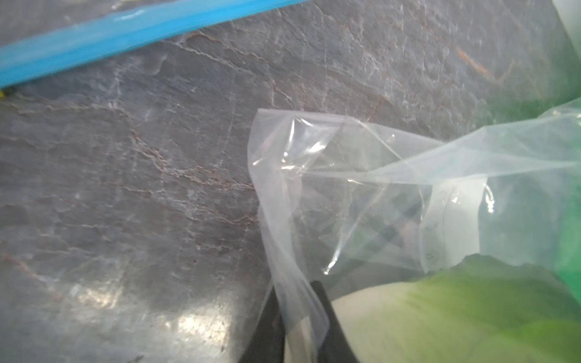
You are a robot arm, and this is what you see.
**camera distance: point 458,45 less than point 254,268? Return a boolean.**
false

**is point 73,259 nearer to camera compared to point 438,28
Return a boolean.**
true

**So is point 360,27 further from the camera than 7 cm, would you say? Return a boolean.**
true

**Is point 226,163 farther from the camera than point 451,125, or is it the other way around?**
point 451,125

**How far would I have to move to get from point 438,28 to point 226,163 in a straight line?**
roughly 22.1 cm

**Can you measure point 360,27 to point 73,259?**
roughly 21.4 cm

